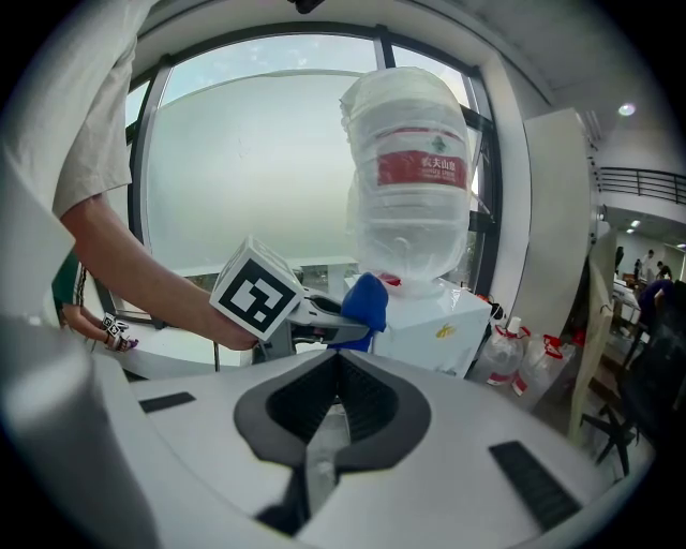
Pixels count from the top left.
- Which of the spot at pixel (307, 153) and the spot at pixel (377, 148) is the camera farther from?
- the spot at pixel (307, 153)
- What depth would a depth sensor at the camera report for the spot at pixel (427, 281) in centimeters? A rough figure will do.
- 32 centimetres
- Range to the spot at pixel (415, 182) in centimeters? A rough figure will do.
- 23 centimetres
